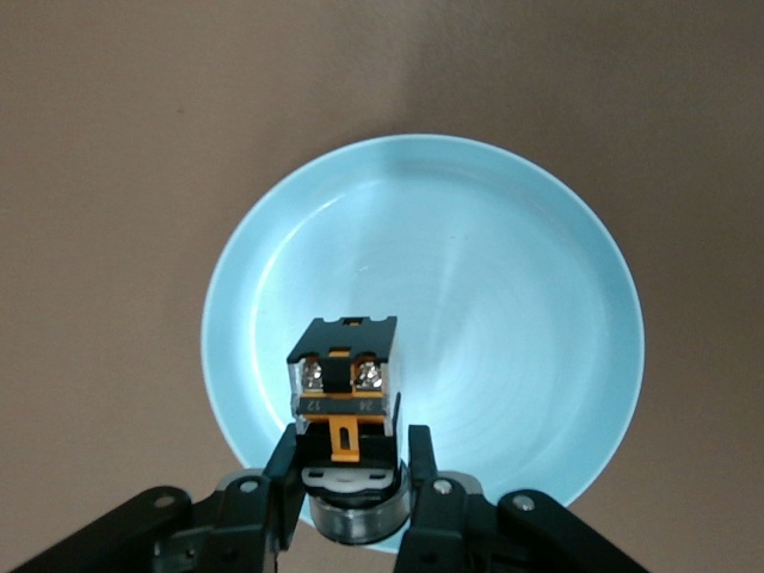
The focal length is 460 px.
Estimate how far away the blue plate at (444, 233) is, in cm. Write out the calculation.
Physical size ≈ 17.9 cm
Edges: (212, 281), (642, 344)
Apparent size = √((642 − 212)² + (344 − 281)²) = 435 px
Depth = focal length × physical size ÷ apparent size = 460 × 17.9 ÷ 435 = 18.9 cm
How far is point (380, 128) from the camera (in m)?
0.20
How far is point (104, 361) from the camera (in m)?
0.23
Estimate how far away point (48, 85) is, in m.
0.20
